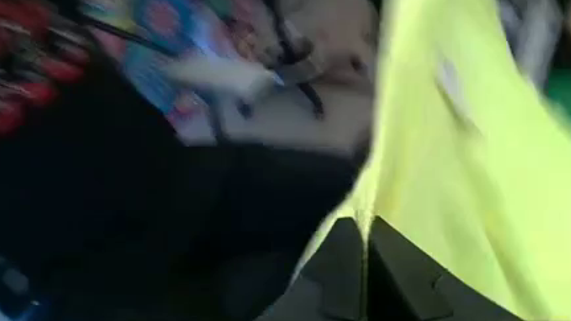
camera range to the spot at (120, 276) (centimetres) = 72.7
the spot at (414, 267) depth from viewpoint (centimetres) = 7.4
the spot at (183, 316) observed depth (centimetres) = 70.2
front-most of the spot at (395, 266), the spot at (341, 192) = spot at (395, 266)
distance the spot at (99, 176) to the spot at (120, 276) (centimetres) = 17.6
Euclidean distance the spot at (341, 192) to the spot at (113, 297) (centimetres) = 41.7
